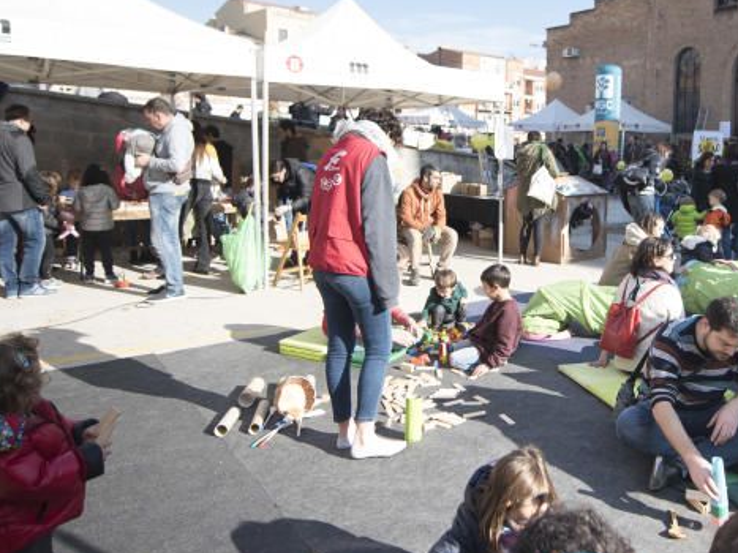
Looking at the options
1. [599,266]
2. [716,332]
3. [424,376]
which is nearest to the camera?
[716,332]

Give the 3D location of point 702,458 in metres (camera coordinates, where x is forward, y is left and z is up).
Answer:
(3.28, -1.68, -0.92)

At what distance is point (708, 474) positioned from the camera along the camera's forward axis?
3159mm

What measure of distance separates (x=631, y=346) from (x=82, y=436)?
11.4 ft

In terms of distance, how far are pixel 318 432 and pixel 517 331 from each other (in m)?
1.86

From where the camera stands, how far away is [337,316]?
3939 mm

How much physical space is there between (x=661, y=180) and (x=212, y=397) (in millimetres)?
10122

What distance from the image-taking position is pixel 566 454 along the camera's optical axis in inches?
156

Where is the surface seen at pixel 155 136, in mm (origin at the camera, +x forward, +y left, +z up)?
(8492, 2402, 1683)

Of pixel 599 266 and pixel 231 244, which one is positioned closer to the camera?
pixel 231 244

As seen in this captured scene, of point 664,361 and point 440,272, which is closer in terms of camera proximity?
point 664,361

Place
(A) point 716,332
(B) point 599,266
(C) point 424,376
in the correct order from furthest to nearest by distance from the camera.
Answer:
(B) point 599,266 > (C) point 424,376 > (A) point 716,332

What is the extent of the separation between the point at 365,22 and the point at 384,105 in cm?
389

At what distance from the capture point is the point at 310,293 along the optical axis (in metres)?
7.93

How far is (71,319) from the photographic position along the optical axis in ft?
23.2

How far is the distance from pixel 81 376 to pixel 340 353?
245 centimetres

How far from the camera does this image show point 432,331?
5.83 meters

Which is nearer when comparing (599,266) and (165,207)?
(165,207)

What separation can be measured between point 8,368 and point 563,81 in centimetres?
2956

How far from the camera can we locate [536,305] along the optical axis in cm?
638

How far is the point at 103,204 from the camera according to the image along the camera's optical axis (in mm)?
8345

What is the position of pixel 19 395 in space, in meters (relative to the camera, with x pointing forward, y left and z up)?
(2.68, 1.14, -0.38)

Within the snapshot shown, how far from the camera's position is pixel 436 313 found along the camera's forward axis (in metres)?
6.05
